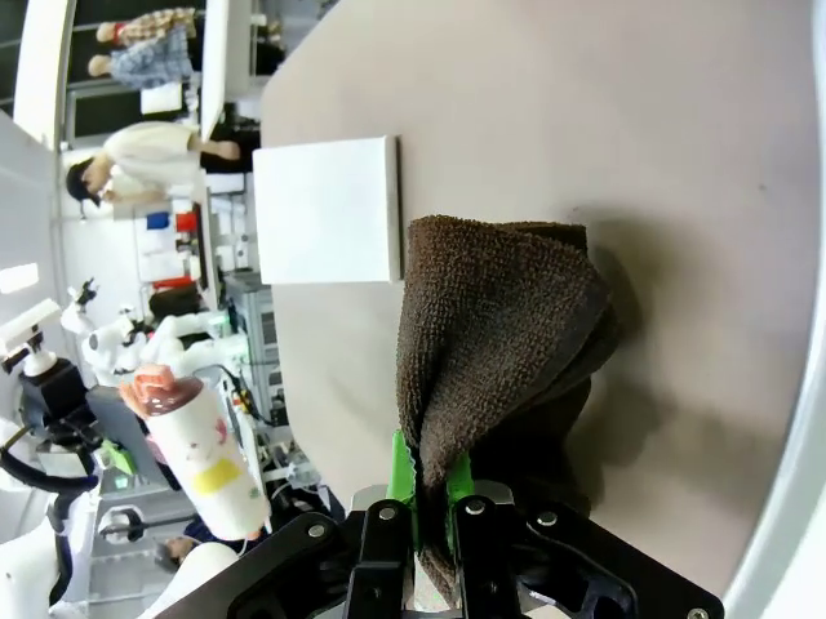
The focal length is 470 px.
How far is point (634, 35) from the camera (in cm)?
15.0
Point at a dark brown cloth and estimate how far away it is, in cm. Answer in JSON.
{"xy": [498, 329], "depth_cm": 12.5}
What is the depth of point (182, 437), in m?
0.244
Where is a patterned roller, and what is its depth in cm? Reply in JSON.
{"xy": [204, 457], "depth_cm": 25.1}
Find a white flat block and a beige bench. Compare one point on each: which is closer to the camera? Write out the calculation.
White flat block: pixel (327, 210), depth: about 34.5 cm
Beige bench: pixel (671, 141), depth: about 14.9 cm
Comparison: 14.9 < 34.5
Closer to the camera: beige bench
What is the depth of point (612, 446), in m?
0.195
